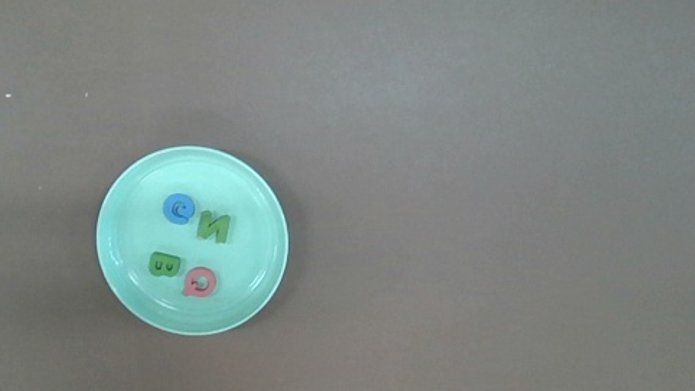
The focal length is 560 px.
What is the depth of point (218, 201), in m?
0.587
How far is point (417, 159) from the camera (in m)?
0.575
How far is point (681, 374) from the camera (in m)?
0.621
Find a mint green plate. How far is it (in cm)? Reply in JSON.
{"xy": [192, 227], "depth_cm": 59.3}
